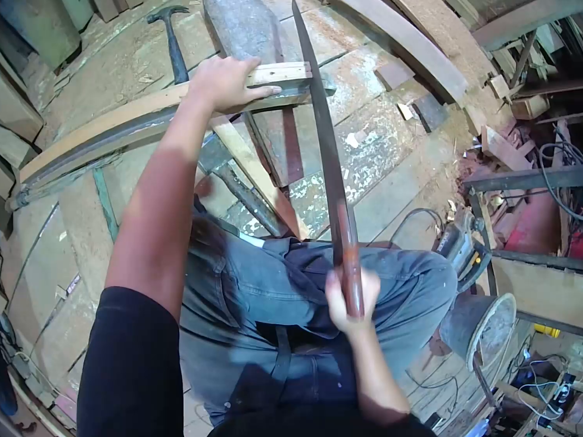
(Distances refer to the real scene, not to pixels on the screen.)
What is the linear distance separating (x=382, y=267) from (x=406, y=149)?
1.175 ft

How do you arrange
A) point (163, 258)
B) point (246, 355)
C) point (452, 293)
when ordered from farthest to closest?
point (452, 293) > point (246, 355) > point (163, 258)

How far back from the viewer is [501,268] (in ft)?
1.914

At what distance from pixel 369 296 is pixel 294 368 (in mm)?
189

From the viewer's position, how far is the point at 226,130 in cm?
46.9

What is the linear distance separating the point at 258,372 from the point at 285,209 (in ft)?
1.093

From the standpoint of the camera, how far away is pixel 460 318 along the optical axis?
55.6 cm

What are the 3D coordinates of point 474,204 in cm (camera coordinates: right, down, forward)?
(59.2, -4.5, 61.3)

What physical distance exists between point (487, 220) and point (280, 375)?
2.478 ft

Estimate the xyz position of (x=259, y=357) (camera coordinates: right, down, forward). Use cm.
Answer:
(-5.2, 22.6, 34.1)

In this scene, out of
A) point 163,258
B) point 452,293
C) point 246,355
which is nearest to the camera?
point 163,258

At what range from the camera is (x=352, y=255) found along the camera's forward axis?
0.951 feet

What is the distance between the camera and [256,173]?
0.498m

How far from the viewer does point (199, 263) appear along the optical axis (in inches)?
11.78

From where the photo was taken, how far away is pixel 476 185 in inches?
22.31

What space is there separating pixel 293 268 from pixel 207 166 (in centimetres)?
27.0

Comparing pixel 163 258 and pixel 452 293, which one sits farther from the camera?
pixel 452 293

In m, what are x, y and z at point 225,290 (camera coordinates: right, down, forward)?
(-0.094, 0.102, 0.322)

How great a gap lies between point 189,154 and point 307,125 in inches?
10.99

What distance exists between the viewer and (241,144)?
18.93 inches

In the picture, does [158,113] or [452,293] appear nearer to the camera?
[158,113]

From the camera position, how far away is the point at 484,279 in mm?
641
